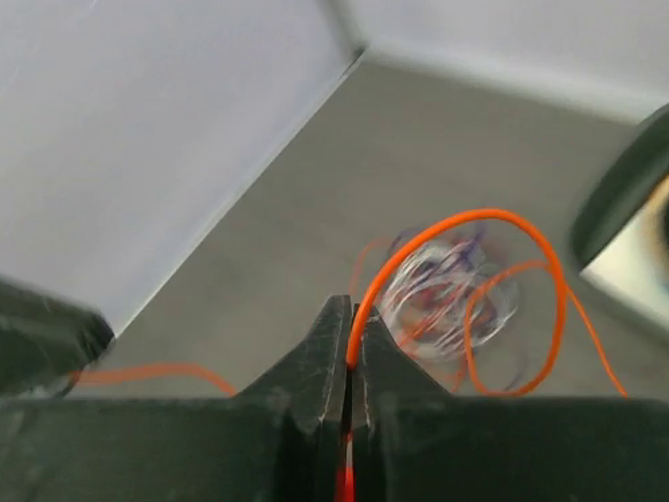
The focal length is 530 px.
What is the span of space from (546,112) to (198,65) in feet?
1.552

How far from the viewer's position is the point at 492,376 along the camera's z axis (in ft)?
1.649

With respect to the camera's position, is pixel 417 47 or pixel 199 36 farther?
pixel 417 47

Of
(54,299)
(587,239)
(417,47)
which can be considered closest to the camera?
(54,299)

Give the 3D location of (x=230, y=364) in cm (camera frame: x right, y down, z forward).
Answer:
(-12.4, 13.6, 63.8)

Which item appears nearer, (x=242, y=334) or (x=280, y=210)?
(x=242, y=334)

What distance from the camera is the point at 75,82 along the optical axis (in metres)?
0.646

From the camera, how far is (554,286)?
20.59 inches

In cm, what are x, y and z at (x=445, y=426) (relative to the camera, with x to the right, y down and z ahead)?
(0.7, 1.1, 3.3)

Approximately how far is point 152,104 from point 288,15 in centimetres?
25.3

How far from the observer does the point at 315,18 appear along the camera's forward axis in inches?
33.07

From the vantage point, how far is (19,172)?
0.644 metres

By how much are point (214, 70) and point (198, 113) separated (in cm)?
6.5

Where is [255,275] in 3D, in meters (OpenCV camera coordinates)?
(-0.102, 0.033, 0.697)

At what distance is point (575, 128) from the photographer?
61.3 cm

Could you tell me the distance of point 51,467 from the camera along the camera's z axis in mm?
32

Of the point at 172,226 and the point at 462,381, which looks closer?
the point at 462,381

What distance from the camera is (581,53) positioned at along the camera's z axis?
60.4 centimetres

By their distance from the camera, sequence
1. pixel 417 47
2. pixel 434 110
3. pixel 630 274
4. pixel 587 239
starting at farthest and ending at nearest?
pixel 417 47 > pixel 434 110 > pixel 587 239 > pixel 630 274

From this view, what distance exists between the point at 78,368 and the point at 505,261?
472 mm

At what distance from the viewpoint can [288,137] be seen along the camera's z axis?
2.703ft

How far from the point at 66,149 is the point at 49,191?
0.188 ft

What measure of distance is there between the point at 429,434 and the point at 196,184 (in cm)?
82.1
